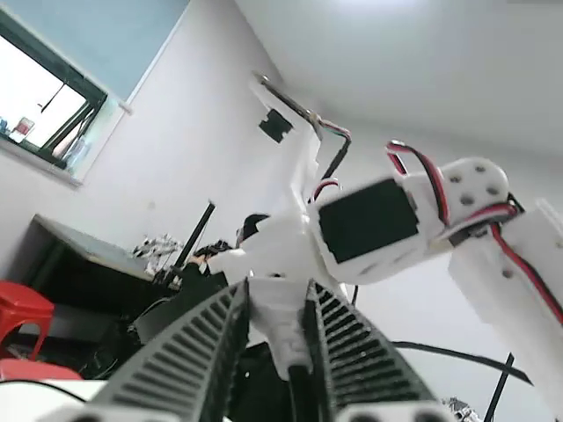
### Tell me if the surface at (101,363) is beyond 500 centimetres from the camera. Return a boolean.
False

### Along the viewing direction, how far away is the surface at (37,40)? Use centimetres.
Approximately 169.0 centimetres

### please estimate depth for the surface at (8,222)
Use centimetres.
Approximately 182.0 centimetres

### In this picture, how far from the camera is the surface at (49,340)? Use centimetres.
Approximately 193.8 centimetres

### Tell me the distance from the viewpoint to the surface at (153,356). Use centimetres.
Approximately 8.9 centimetres

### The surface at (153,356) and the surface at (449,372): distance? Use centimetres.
Approximately 242.3 centimetres

